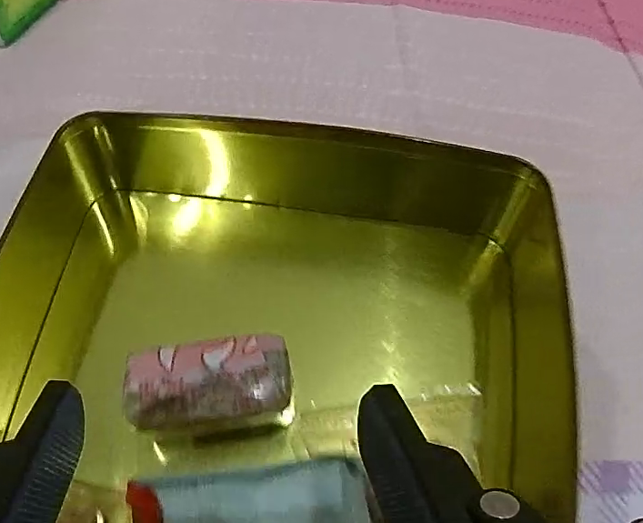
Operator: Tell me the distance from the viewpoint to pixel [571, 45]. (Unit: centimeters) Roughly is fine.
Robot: 30
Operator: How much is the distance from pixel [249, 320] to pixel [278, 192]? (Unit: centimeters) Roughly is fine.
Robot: 5
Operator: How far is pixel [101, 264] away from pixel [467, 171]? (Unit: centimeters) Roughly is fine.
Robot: 14
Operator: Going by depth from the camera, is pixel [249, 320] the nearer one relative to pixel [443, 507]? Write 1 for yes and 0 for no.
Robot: 0
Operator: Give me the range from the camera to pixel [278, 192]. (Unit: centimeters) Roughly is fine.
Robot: 22
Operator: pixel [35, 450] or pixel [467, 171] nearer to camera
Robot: pixel [35, 450]
